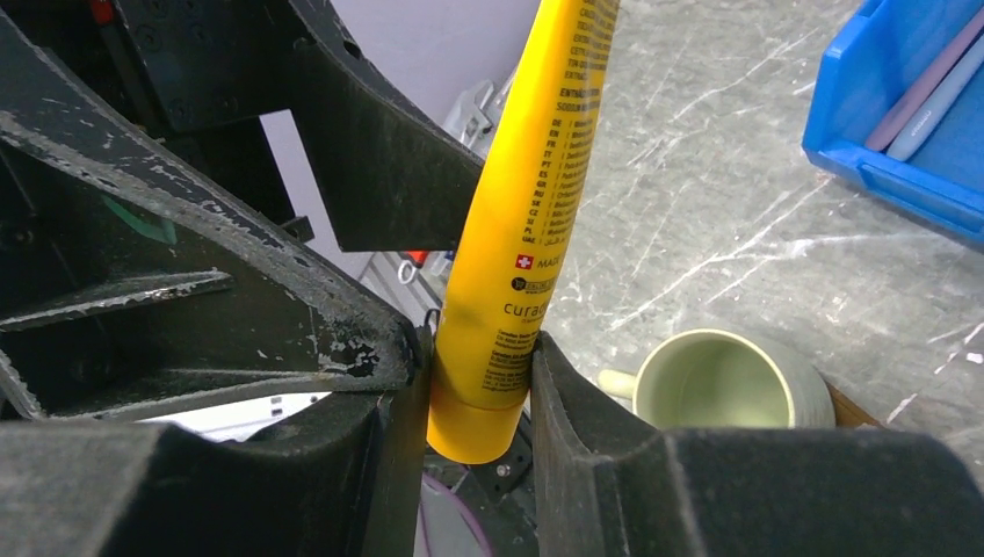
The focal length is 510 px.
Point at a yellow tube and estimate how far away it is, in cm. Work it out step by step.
Position in the image: (527, 194)
Endpoints: (469, 212), (569, 239)
Apparent size = √((569 - 469)² + (239 - 212)²) = 104 px
True size ≈ 2.4 cm
Depth = focal length · true size / apparent size = 510 · 2.4 / 104 = 11.8 cm
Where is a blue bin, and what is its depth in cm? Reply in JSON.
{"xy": [896, 34], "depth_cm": 30.1}
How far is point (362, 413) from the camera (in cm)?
8.3
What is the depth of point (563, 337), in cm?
49.7
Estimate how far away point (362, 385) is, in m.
0.094
